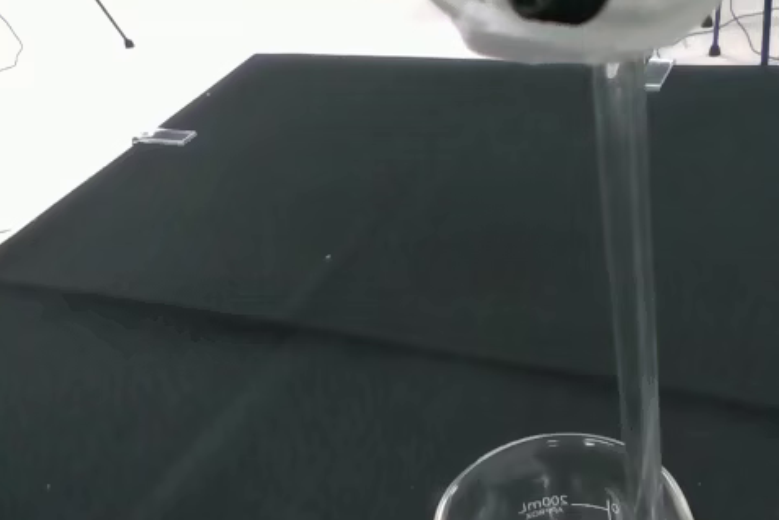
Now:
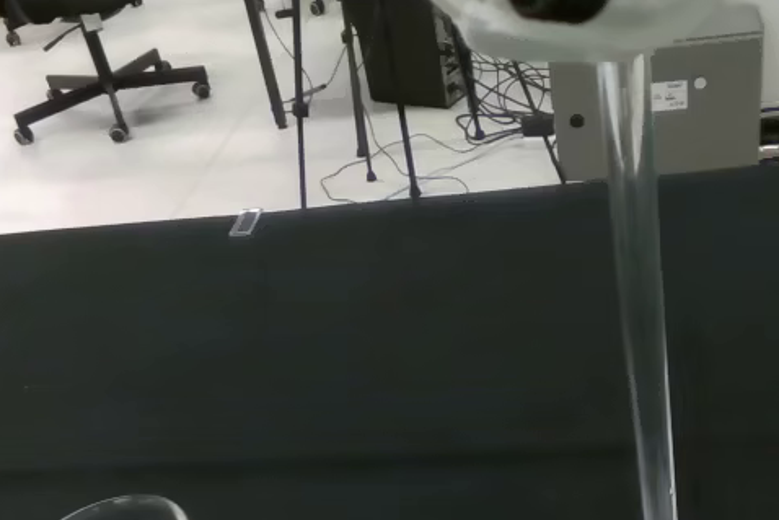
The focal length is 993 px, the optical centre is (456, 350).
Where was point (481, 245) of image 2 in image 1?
out of view
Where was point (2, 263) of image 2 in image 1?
[371, 88]
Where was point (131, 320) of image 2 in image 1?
[515, 176]
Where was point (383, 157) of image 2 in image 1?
[736, 29]
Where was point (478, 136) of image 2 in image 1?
out of view
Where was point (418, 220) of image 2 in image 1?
out of view
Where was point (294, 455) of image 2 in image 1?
[732, 391]
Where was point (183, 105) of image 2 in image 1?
out of view
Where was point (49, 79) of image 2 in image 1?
out of view
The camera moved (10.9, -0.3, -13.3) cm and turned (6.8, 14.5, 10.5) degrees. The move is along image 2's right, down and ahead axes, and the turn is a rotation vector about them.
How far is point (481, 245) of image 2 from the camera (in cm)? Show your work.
In image 1: out of view, so can't triangulate
Estimated depth ≈ 76.8 cm
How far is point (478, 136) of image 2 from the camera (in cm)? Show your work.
In image 1: out of view, so can't triangulate
Estimated depth ≈ 283.8 cm
